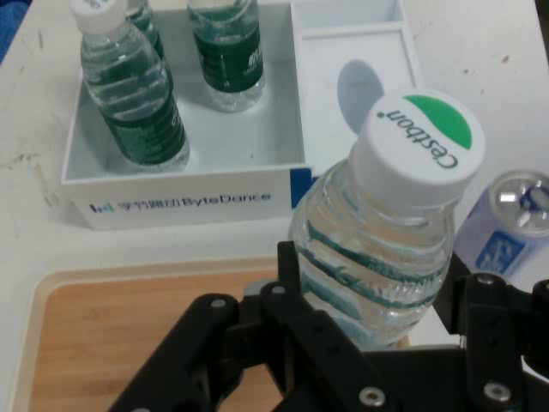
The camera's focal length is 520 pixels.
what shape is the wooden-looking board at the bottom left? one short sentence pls It looks like a rectangle with rounded corners.
What depth does the camera see the bottle @ (381, 240) at (centimeters)? Roughly is fine. Approximately 15 centimetres.
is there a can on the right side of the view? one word Yes
Looking at this photo, what's the depth of point (481, 266) (centimeters)? Roughly is fine. Approximately 36 centimetres.
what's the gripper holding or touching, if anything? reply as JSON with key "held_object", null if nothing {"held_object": "clear plastic water bottle with a white and green cap"}
